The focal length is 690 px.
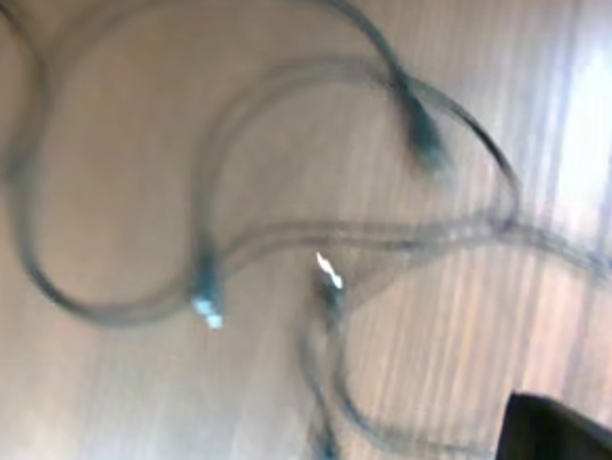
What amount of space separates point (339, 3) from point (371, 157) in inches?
3.35

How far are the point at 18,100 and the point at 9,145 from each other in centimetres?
2.6

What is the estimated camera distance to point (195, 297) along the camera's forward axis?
14.79 inches

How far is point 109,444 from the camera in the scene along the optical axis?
1.239 ft

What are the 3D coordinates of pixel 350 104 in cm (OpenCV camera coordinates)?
(2.2, -6.7, 37.4)

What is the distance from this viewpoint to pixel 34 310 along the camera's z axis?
37.0cm

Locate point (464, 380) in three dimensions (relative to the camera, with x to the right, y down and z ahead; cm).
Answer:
(8.0, 7.8, 38.8)

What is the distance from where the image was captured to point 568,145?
0.384 m

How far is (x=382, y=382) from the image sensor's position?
386 millimetres

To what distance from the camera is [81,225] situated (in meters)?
0.368

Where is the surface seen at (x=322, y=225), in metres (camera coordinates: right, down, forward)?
(0.007, -0.003, 0.378)

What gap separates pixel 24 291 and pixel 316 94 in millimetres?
195

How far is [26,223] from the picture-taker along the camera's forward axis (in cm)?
36.6

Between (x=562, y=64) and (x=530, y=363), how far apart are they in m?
0.157

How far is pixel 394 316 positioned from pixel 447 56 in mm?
141

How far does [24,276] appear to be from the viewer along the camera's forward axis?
36.8cm

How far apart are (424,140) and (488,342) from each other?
111 millimetres

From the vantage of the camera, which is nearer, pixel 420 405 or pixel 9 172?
pixel 9 172

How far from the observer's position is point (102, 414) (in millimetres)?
376

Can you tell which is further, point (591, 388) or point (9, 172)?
point (591, 388)

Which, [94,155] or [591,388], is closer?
[94,155]
